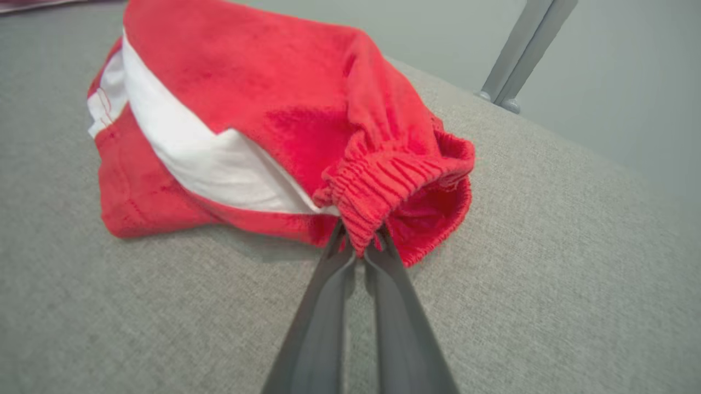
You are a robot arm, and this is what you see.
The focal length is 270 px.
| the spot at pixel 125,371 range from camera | 0.101 metres |
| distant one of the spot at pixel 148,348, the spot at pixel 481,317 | the spot at pixel 481,317 |
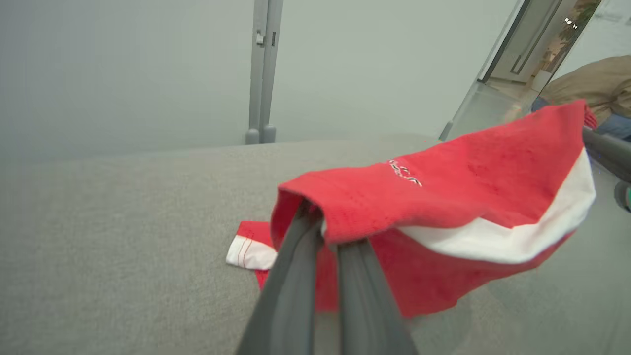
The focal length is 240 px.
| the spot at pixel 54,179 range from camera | 0.256 metres |
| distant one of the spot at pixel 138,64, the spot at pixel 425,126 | the spot at pixel 425,126 |
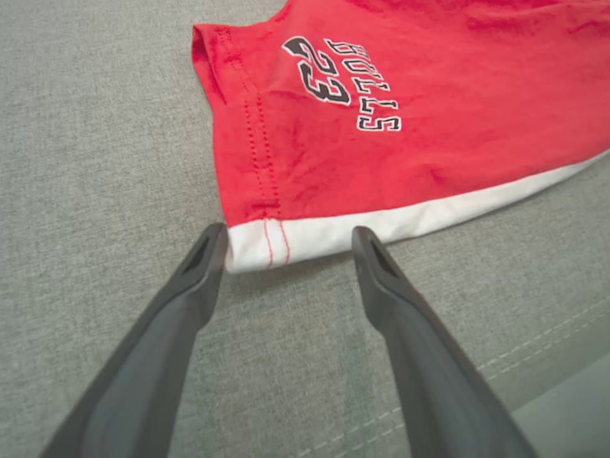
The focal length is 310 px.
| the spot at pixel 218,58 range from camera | 0.148 metres |
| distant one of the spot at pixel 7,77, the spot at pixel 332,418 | the spot at pixel 7,77 |
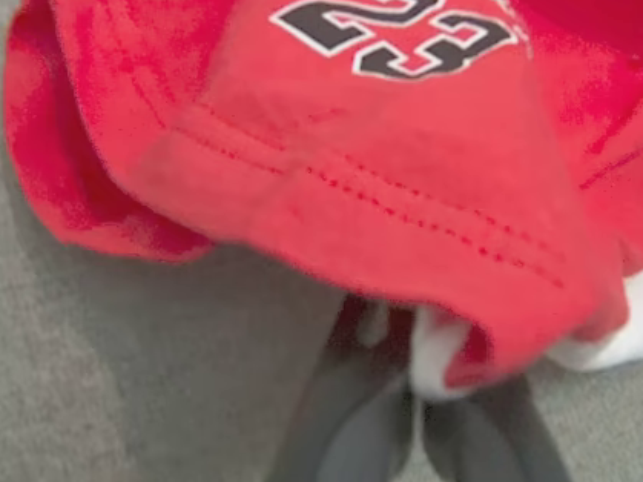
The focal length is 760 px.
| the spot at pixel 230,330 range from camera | 0.160 metres |
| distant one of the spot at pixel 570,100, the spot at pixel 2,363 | the spot at pixel 570,100 |
